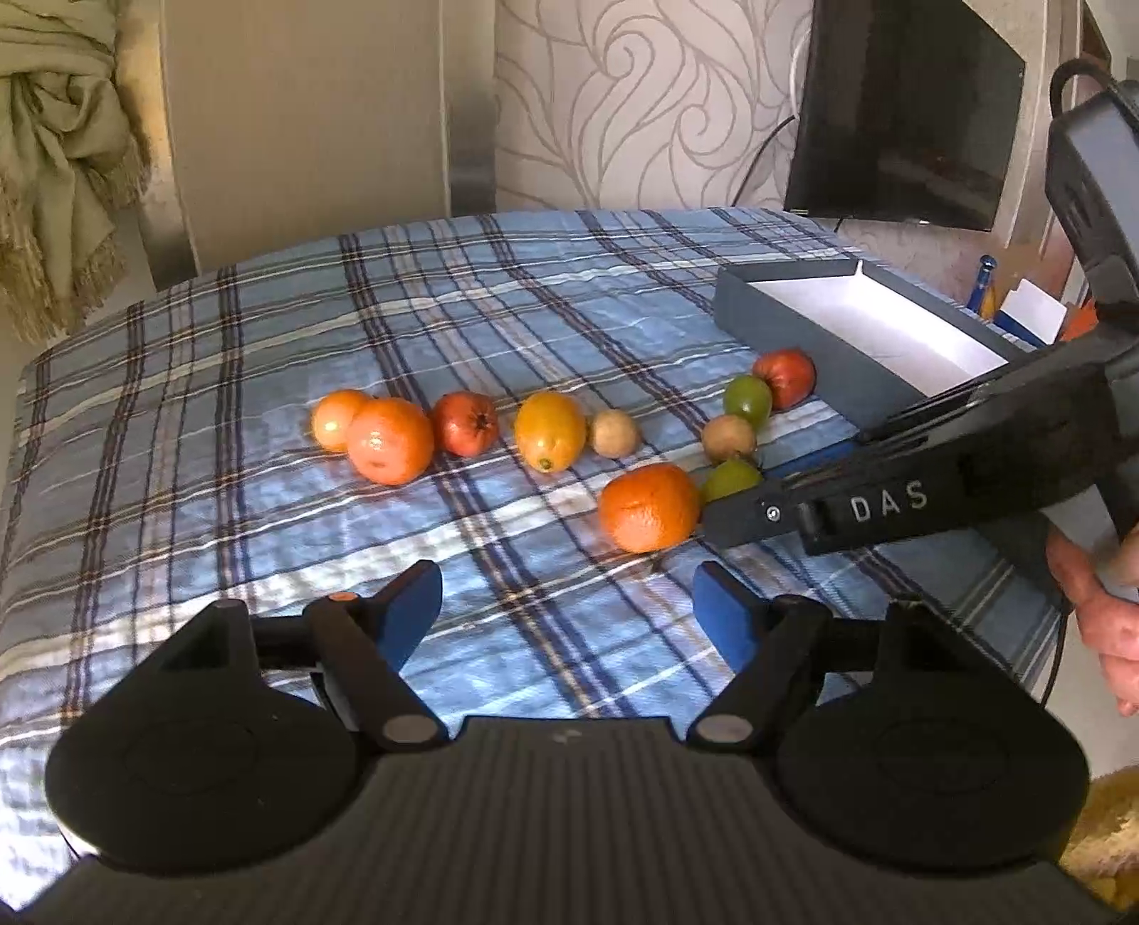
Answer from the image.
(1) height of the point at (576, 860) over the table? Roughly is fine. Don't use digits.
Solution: eleven centimetres
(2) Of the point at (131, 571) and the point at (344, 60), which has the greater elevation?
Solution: the point at (344, 60)
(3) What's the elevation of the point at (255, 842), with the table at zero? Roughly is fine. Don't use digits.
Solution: eleven centimetres
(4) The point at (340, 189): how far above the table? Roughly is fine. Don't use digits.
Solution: five centimetres
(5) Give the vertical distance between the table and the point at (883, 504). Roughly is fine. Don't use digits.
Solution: nine centimetres
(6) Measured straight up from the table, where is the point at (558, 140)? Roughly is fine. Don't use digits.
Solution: seven centimetres
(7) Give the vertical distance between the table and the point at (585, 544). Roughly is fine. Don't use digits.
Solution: zero centimetres
